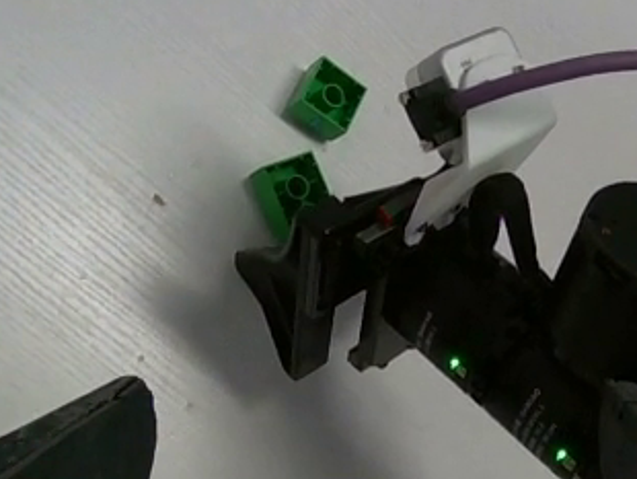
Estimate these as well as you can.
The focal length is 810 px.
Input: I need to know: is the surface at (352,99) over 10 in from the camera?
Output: yep
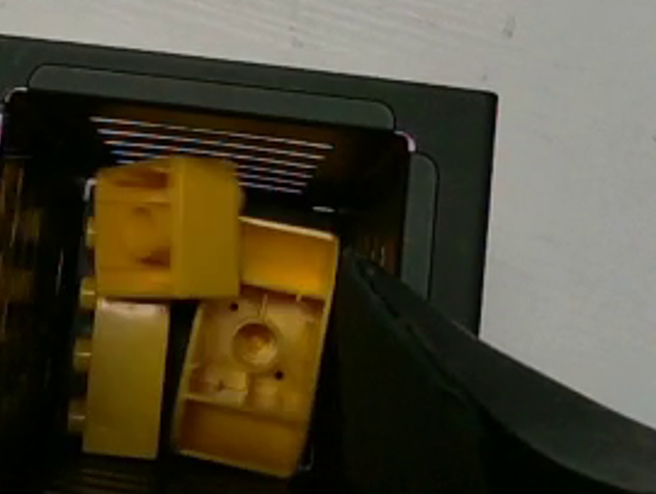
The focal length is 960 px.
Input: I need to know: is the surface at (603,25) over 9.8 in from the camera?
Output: yep
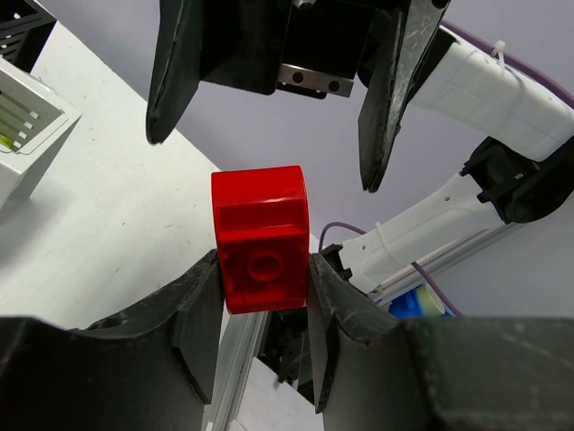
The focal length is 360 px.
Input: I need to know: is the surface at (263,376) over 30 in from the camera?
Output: nope
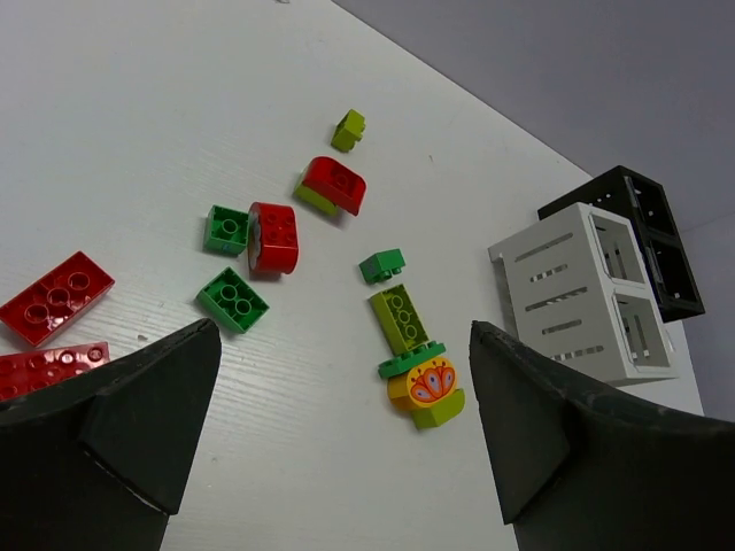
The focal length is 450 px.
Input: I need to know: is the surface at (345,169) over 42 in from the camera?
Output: nope
